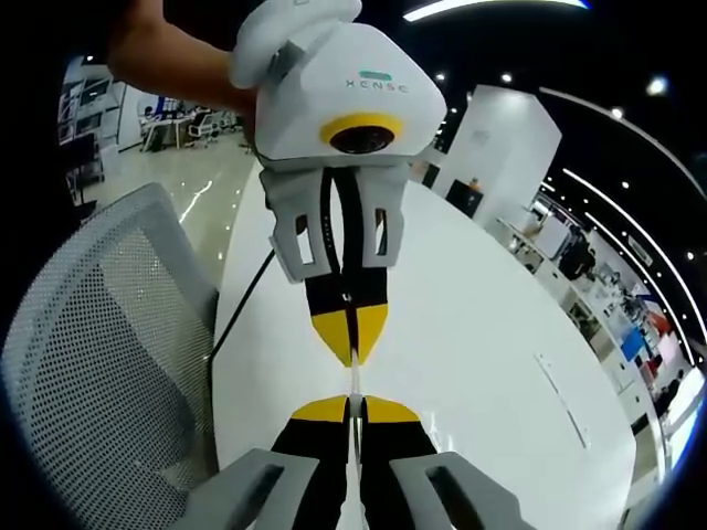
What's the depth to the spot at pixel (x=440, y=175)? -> 278.7 cm
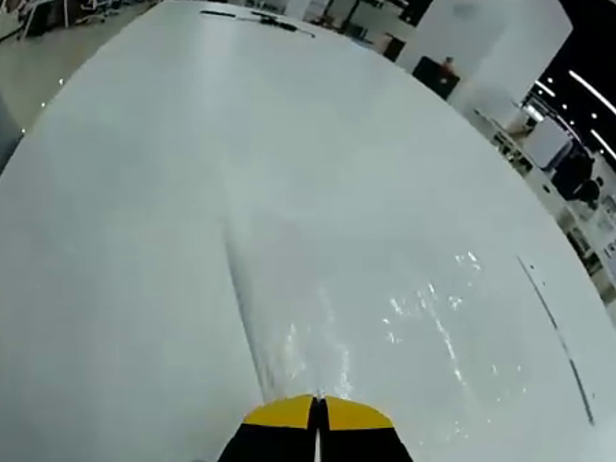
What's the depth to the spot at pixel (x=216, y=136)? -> 24.3 cm
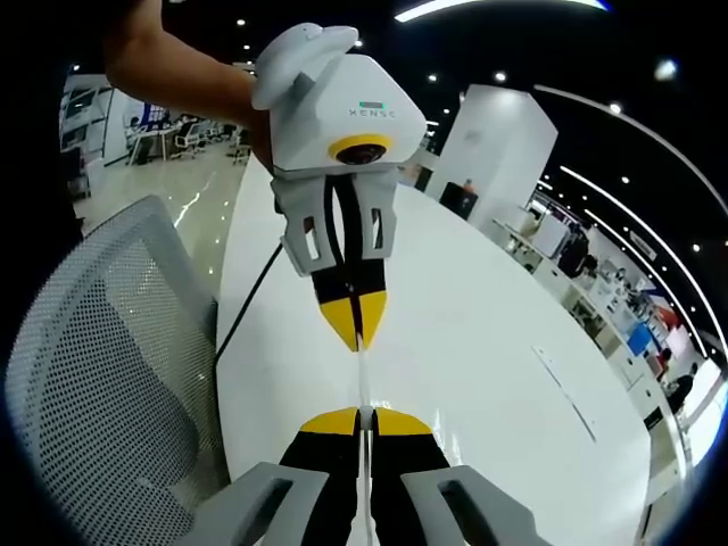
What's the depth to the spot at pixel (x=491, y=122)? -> 193.6 cm
